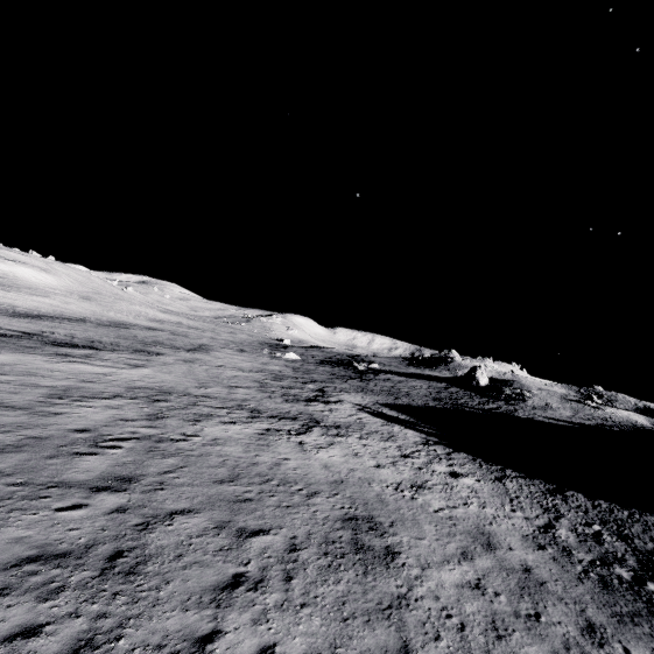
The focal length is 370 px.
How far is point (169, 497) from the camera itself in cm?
1212

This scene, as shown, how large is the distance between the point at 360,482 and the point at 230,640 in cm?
1073

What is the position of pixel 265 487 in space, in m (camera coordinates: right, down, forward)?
(-2.34, 6.15, 14.49)

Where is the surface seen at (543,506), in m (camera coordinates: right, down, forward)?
(11.33, 9.39, 19.65)

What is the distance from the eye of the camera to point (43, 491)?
1079 centimetres

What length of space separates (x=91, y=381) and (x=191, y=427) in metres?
8.58

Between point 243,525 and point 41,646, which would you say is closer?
point 41,646

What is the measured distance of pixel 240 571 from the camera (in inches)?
373

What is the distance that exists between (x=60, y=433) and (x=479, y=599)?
15.7m

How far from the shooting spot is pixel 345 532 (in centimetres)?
1266

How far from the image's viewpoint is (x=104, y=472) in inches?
498

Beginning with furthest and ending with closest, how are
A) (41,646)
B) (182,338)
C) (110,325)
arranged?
(182,338) > (110,325) > (41,646)

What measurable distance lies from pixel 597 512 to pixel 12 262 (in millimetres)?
93448

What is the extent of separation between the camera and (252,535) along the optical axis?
36.5 ft

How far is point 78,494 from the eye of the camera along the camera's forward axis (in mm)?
11039

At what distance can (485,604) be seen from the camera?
10591 millimetres

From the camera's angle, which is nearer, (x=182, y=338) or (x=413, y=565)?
(x=413, y=565)

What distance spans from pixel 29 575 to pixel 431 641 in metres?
8.71

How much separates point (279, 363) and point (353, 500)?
4779 centimetres

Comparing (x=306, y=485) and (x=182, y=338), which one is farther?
(x=182, y=338)

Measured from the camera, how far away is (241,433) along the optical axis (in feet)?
67.1

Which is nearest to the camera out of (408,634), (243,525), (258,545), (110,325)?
(408,634)

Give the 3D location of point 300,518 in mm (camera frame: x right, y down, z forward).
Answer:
(-891, 6462, 12844)
